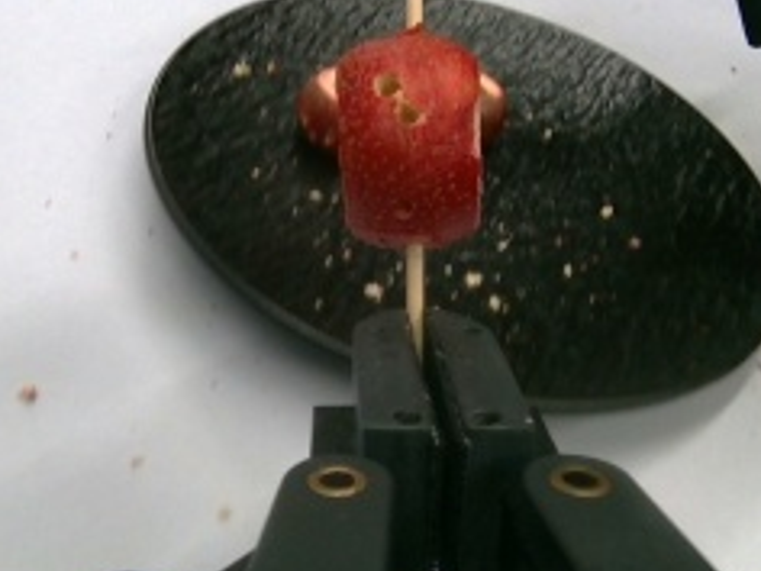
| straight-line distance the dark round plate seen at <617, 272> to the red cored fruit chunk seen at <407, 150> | 159 mm |
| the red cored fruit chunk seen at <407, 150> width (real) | 16 mm |
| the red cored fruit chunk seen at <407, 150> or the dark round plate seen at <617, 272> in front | the red cored fruit chunk |
